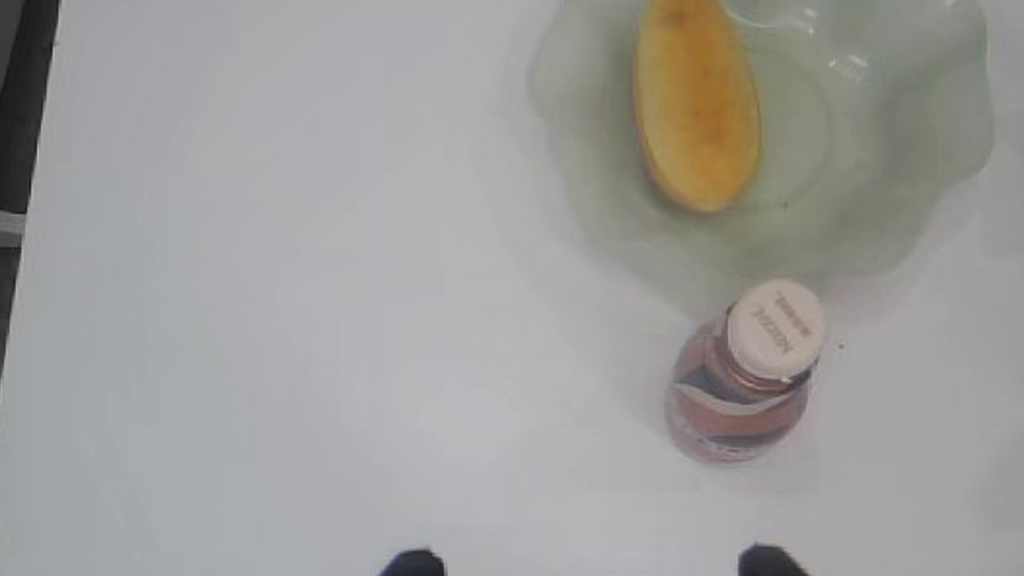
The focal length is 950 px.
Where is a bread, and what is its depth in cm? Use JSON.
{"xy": [694, 90], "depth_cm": 44.4}
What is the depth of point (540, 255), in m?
0.50
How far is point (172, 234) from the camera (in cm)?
50.5
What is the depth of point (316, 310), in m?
0.49
